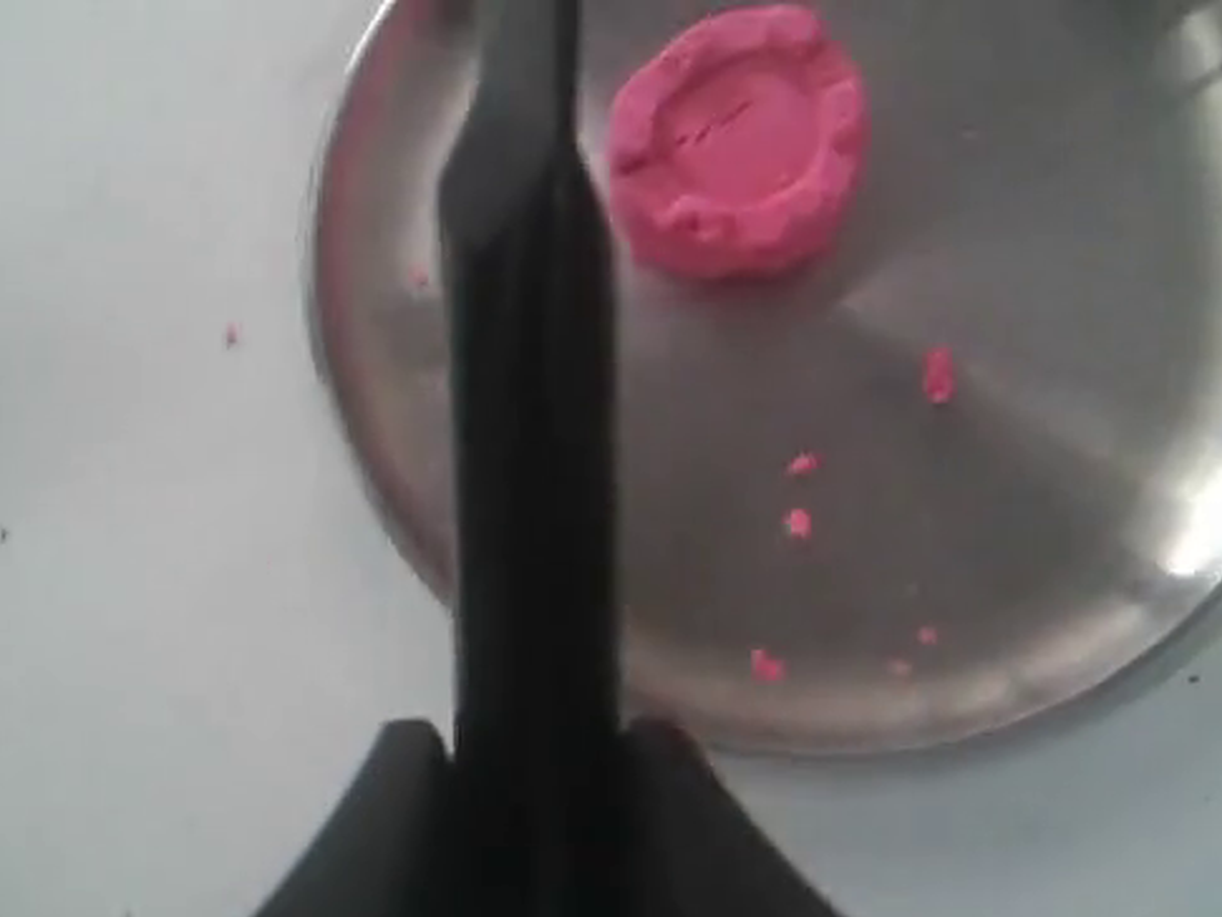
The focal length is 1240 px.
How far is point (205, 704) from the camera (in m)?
0.33
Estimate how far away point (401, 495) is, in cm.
32.5
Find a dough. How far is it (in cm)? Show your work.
Location: (736, 139)
Opposite edges: (605, 151), (867, 137)
Apparent size = √((867 - 605)² + (151 - 137)²) = 262 px
True size ≈ 6.6 cm
Distance from the camera = focal length · true size / apparent size = 1240 · 6.6 / 262 = 31.2 cm
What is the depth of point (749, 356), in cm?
32.6
